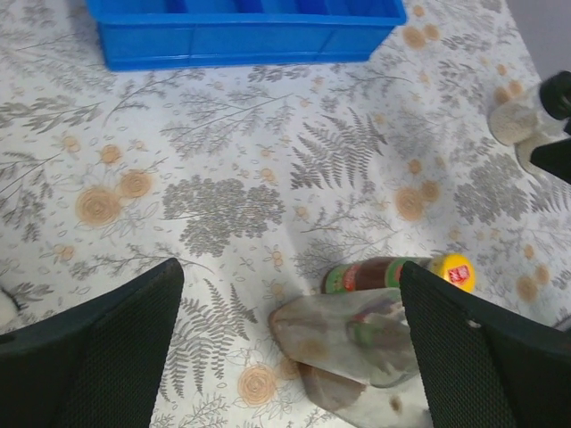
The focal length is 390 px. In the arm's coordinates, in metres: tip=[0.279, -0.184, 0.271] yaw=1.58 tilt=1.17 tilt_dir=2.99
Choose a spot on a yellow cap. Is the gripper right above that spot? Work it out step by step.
Yellow cap: at (450, 267)
Where the gripper would land: (204, 301)
Offset right in the image ≈ 0.143 m
Offset up in the image ≈ 0.017 m
Image right, in the arm's axes = (cos(yaw), sin(yaw)) = (cos(1.58), sin(1.58)) = (-0.009, 1.000)
Image up, in the arm's axes = (-sin(yaw), cos(yaw)) = (-1.000, -0.009)
Move = offset right × image right + offset up × image up = 0.143 × (-0.009, 1.000) + 0.017 × (-1.000, -0.009) = (-0.018, 0.143) m
Target = tip + move = (0.279, -0.184) + (-0.018, 0.143) = (0.261, -0.041) m
Distance to move = √((-0.018)² + 0.143²) = 0.144 m
Lined up (within 0.02 m)? 0.144 ≥ 0.02, so no
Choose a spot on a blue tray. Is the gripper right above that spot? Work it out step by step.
Blue tray: at (158, 33)
Where the gripper would land: (204, 301)
Offset right in the image ≈ -0.069 m
Offset up in the image ≈ 0.250 m
Image right, in the arm's axes = (cos(yaw), sin(yaw)) = (cos(1.58), sin(1.58)) = (-0.009, 1.000)
Image up, in the arm's axes = (-sin(yaw), cos(yaw)) = (-1.000, -0.009)
Move = offset right × image right + offset up × image up = -0.069 × (-0.009, 1.000) + 0.250 × (-1.000, -0.009) = (-0.249, -0.071) m
Target = tip + move = (0.279, -0.184) + (-0.249, -0.071) = (0.030, -0.255) m
Distance to move = √((-0.249)² + (-0.071)²) = 0.259 m
Lined up (within 0.02 m)? 0.259 ≥ 0.02, so no
